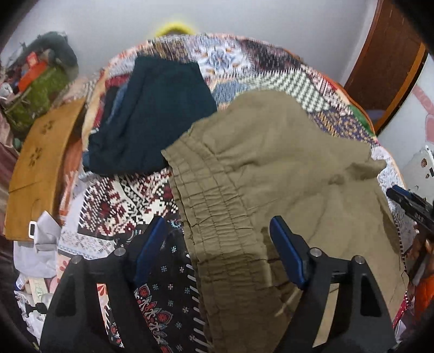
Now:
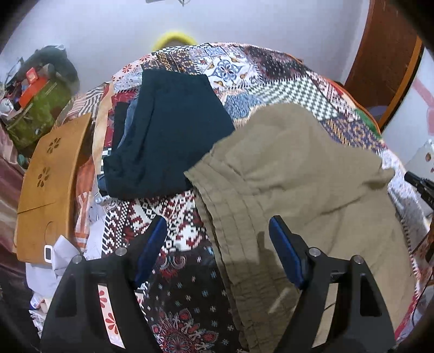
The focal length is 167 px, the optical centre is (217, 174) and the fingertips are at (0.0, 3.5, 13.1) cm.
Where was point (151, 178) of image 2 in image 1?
[132, 156]
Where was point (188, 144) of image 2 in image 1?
[170, 125]
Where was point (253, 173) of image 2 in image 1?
[227, 152]
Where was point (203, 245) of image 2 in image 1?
[167, 218]
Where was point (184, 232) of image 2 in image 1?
[152, 205]
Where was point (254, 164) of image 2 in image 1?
[229, 144]
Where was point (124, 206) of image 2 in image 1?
[103, 182]
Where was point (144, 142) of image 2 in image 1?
[128, 122]
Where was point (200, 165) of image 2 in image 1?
[177, 144]
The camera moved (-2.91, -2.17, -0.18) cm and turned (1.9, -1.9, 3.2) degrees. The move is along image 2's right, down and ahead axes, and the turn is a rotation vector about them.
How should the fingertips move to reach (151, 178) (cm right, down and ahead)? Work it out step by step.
Match in image 1: (132, 156)
Lens distortion: too large to triangulate
Estimated depth: about 26.3 cm
Right of the camera: about -11.1 cm
Down from the camera: about 0.7 cm
From the fingertips = (right, down, depth) - fingertips = (-11.1, 0.7, 26.3) - (0.0, 3.5, 13.1) = (-11.1, -2.8, 13.2) cm
Is that point where the fingertips would close? no
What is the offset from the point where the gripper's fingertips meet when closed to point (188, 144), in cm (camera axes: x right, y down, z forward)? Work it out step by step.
Match in image 1: (170, 125)
Lens distortion: too large to triangulate
Estimated depth: about 29.2 cm
Right of the camera: about -5.2 cm
Down from the camera: about -5.5 cm
From the fingertips = (right, down, depth) - fingertips = (-5.2, -5.5, 29.2) - (0.0, 3.5, 13.1) = (-5.2, -9.0, 16.1) cm
Is that point where the fingertips would close? no
